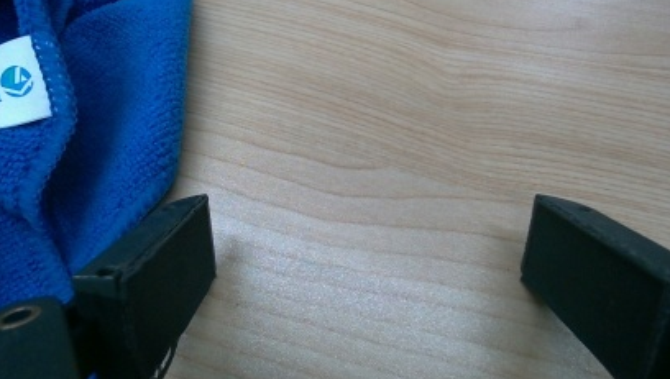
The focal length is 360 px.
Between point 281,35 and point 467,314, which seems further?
point 281,35

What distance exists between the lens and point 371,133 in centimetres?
12.2

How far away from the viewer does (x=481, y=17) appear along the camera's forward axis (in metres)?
0.150

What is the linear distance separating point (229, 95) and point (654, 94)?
0.156m

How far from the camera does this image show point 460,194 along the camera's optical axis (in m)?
0.111

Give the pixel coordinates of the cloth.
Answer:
(79,130)

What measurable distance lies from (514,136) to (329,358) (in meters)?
0.093

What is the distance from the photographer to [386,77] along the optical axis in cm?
13.3

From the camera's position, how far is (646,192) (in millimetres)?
111

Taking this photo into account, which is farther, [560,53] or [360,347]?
[560,53]

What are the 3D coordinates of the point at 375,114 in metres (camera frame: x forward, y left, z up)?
(0.126, -0.014, 0.027)

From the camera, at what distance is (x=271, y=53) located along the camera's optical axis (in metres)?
0.140

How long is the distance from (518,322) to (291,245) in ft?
0.212

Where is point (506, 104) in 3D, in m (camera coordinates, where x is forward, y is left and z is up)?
(0.127, -0.062, 0.031)

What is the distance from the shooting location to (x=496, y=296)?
9.7 cm

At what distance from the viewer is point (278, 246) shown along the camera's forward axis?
0.339 feet

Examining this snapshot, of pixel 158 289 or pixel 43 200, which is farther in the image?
pixel 43 200

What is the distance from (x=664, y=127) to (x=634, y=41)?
43mm
